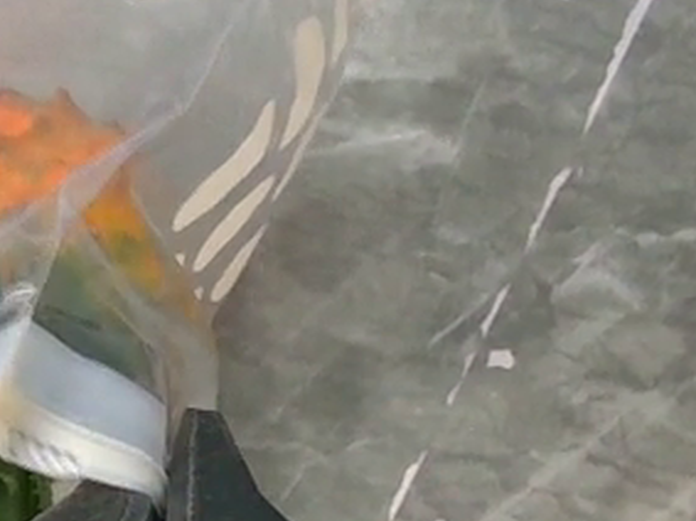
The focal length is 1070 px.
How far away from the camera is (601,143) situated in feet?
1.130

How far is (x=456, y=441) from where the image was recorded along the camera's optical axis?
33.9 cm

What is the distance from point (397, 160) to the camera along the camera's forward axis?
361mm

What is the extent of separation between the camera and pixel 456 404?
0.341m

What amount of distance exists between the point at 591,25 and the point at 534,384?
0.379ft

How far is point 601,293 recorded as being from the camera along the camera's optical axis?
13.21 inches

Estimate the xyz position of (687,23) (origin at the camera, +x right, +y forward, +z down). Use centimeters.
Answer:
(10.3, 34.4, -7.3)

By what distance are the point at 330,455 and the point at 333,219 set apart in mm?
79

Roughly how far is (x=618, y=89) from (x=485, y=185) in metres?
0.050

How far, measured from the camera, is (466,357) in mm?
343

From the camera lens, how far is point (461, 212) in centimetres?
35.2

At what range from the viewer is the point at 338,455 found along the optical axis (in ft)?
1.141

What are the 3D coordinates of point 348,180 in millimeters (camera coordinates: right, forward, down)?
(-1, 364, -27)

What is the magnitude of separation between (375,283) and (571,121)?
8.0 cm

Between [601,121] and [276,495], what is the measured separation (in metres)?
0.158

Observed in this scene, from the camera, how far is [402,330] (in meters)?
0.350

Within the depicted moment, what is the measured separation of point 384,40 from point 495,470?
0.485 feet

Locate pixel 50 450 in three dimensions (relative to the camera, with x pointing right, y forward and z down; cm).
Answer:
(-3.3, 11.4, 2.1)
